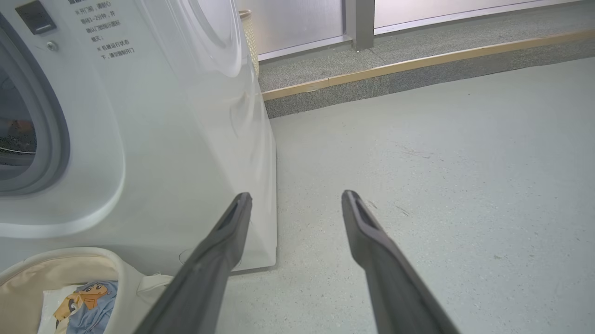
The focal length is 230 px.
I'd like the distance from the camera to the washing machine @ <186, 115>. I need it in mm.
Approximately 222 millimeters
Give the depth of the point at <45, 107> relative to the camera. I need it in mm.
Approximately 220 millimeters
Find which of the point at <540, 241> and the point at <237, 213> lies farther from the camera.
The point at <540, 241>
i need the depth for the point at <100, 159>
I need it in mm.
Approximately 269 millimeters
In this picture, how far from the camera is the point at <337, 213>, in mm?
Approximately 558 millimeters
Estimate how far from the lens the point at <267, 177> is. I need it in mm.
Approximately 534 millimeters
